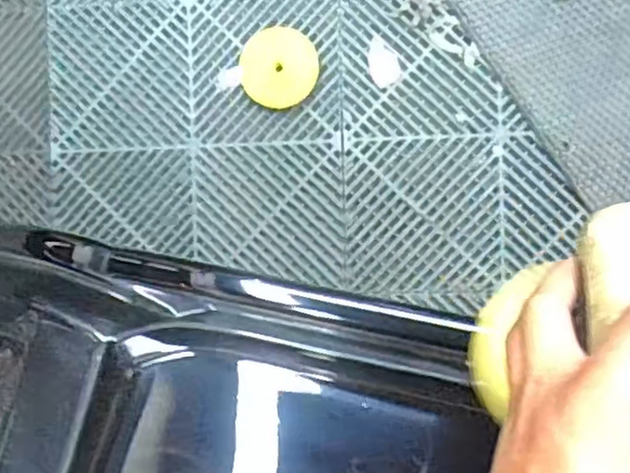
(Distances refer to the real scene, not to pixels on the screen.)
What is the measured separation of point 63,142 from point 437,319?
67.5 cm

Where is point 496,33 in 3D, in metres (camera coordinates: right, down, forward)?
(0.224, -0.252, 0.882)

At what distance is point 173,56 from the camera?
3.045 feet

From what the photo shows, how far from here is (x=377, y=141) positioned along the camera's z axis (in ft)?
2.957

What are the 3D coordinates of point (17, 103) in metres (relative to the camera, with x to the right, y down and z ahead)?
(-0.404, -0.180, 0.937)

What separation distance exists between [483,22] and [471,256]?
11.45 inches

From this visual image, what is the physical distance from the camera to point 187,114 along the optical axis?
929 mm

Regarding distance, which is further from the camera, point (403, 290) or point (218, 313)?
point (403, 290)

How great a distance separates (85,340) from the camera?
474 mm

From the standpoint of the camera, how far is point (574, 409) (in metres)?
0.271

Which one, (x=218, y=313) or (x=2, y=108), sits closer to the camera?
(x=218, y=313)

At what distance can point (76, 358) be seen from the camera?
473 mm

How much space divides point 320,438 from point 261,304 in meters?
0.309

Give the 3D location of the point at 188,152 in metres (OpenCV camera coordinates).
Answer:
(-0.168, -0.112, 0.928)

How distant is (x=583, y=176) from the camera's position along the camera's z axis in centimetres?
87.5

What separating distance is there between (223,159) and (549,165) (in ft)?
1.353

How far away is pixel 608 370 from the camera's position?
0.889 ft

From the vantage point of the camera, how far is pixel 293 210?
92.3 cm

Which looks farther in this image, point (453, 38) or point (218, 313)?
point (453, 38)

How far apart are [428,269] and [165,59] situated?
0.443 metres
